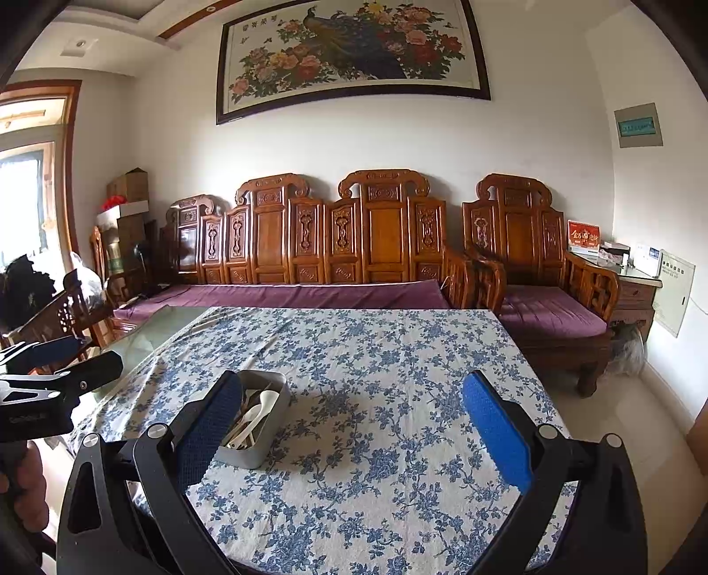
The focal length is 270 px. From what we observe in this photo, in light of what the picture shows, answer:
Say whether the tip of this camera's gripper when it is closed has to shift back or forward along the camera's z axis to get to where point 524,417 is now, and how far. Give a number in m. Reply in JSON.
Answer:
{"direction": "back", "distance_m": 0.054}

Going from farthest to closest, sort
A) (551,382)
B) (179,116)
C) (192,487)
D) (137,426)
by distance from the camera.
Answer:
(179,116)
(551,382)
(137,426)
(192,487)

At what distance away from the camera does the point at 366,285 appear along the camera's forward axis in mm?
1491

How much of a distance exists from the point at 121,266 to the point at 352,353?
6.332 ft

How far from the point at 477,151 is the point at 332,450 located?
1.646 metres

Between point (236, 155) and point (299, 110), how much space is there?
527mm

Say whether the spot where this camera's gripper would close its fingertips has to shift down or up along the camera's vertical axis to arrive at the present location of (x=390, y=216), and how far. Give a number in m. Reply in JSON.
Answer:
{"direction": "up", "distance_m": 0.499}

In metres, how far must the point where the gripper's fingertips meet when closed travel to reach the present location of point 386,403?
0.421

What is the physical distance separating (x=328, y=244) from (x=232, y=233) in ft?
2.246

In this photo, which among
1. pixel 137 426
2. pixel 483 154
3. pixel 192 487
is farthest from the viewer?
pixel 483 154

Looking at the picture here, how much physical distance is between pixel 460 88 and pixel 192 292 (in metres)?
2.126

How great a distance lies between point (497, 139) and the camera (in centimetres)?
126.8

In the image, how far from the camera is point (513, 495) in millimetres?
271

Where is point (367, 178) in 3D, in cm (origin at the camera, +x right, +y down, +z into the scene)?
(8.5, -68.7, 145.5)

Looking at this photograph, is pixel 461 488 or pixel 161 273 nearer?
pixel 461 488

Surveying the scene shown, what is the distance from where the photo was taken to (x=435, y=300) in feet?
4.057

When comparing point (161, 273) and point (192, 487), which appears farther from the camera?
point (161, 273)

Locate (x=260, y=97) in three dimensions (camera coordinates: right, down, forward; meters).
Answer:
(-0.610, -1.333, 1.365)

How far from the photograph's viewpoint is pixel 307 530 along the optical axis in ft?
0.864

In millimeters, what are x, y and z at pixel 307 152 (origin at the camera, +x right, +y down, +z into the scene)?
(-279, -900, 1493)

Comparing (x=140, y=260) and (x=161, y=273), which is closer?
(x=140, y=260)

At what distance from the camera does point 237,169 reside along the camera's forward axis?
62.27 inches

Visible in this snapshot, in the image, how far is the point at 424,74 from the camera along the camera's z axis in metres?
1.176

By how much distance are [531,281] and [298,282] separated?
141.9 cm

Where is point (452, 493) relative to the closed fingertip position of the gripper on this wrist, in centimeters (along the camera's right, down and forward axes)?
(14.5, 24.7, 17.3)

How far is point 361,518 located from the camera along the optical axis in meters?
0.283

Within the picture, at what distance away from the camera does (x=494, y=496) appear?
27.9 cm
